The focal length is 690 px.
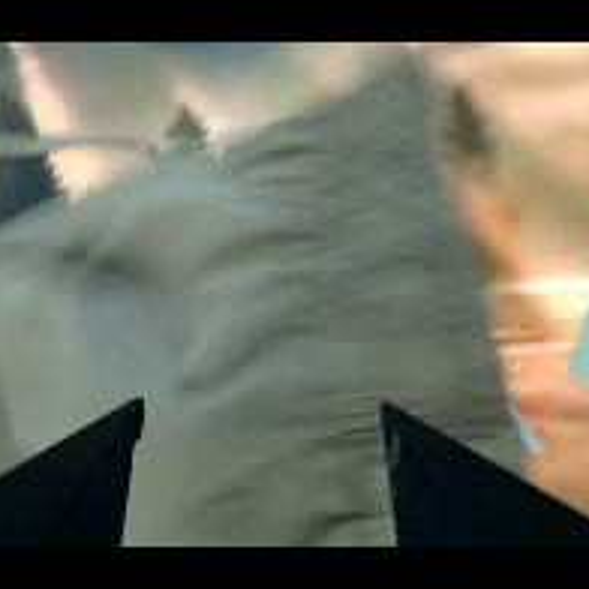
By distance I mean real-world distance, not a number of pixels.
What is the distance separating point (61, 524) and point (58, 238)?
257mm

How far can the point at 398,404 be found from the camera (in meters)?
0.32

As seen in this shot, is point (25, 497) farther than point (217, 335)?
No

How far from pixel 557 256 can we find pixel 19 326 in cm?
26.4

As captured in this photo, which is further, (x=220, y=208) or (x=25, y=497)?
(x=220, y=208)

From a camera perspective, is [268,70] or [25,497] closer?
[25,497]

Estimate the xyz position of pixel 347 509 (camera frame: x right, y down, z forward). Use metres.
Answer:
(0.024, 0.099, 0.317)

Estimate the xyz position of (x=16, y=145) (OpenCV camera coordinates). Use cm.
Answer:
(-14.2, -7.6, 34.6)

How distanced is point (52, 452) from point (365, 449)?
0.687ft

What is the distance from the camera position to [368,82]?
12.24 inches

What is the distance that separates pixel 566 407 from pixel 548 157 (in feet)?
0.35

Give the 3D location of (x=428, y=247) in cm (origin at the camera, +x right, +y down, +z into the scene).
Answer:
(5.9, -2.0, 31.4)

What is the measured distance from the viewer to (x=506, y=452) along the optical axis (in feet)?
1.03

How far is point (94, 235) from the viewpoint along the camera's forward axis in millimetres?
343

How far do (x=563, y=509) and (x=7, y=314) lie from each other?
31.3 cm

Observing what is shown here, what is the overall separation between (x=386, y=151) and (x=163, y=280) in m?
0.12

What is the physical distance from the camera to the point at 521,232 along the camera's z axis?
305 mm

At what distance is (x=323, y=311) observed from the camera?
0.32m

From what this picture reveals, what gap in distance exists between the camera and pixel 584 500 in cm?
30.5

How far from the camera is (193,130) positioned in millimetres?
327

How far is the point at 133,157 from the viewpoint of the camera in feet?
1.10
